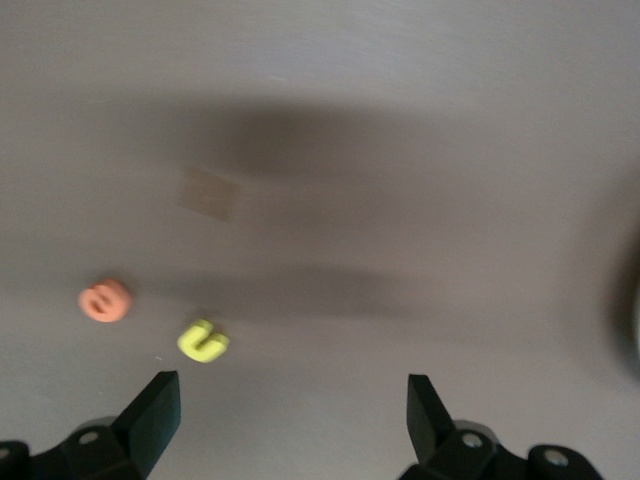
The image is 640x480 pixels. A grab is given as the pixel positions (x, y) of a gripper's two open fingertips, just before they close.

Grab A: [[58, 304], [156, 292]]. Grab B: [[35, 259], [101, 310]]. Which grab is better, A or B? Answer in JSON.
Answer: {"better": "A", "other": "finger_hits_object"}

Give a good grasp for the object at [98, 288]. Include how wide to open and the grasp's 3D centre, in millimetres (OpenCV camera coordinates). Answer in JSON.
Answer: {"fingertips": [[76, 274], [138, 324]], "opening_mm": 48, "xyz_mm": [-132, 36, 237]}

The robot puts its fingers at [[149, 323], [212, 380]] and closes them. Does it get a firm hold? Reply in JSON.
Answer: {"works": false, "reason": "slips"}

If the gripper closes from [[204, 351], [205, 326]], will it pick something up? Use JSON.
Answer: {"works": false, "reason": "too_narrow"}

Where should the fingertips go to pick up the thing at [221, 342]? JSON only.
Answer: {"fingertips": [[166, 358], [241, 319]]}

